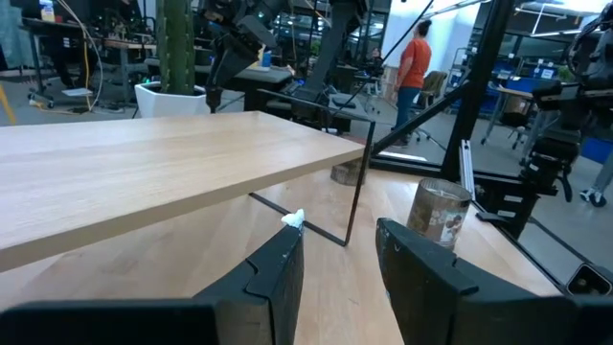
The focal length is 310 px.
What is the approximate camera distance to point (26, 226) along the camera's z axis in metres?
0.145

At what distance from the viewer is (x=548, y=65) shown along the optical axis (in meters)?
3.798

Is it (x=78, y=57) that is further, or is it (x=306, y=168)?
(x=78, y=57)

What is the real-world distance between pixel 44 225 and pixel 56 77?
5568mm

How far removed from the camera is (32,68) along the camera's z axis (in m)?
4.395

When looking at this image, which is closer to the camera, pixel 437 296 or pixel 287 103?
pixel 437 296

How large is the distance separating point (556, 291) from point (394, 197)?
0.292 m

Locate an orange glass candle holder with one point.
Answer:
(440, 213)

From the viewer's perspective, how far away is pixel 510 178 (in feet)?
2.641

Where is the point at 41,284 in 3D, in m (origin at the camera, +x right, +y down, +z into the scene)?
(-0.262, 0.106, 0.301)

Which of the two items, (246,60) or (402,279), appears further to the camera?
(246,60)

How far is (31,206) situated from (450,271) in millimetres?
199

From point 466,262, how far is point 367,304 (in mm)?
294

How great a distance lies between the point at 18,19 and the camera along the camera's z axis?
13.461ft

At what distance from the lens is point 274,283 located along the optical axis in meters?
0.063

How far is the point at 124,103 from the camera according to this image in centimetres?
450.5

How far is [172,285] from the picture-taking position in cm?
32.5

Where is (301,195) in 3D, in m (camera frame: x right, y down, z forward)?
(-0.014, 0.037, 0.570)
